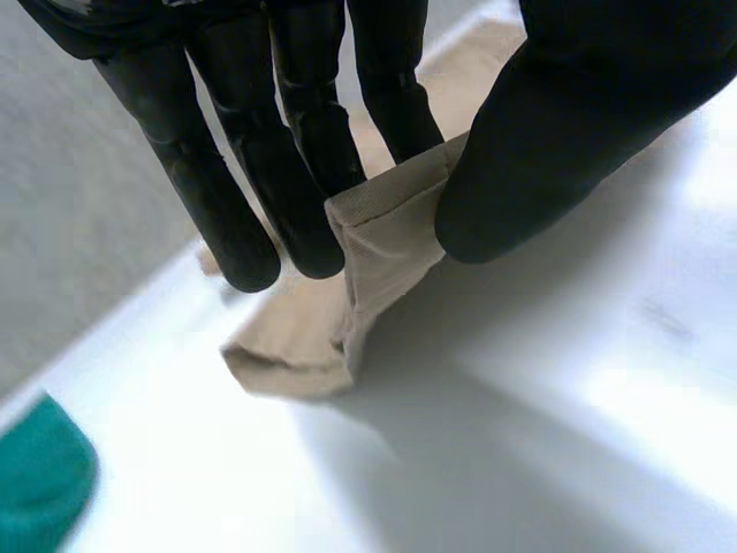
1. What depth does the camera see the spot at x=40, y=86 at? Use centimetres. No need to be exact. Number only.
59
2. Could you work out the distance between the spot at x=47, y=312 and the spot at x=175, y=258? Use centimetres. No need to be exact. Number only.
19
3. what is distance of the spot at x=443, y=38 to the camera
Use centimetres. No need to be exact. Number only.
85
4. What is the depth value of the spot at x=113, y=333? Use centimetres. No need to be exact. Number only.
57
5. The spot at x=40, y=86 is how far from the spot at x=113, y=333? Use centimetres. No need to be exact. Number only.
34
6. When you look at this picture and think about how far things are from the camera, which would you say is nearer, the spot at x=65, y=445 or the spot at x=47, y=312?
spot at x=65, y=445
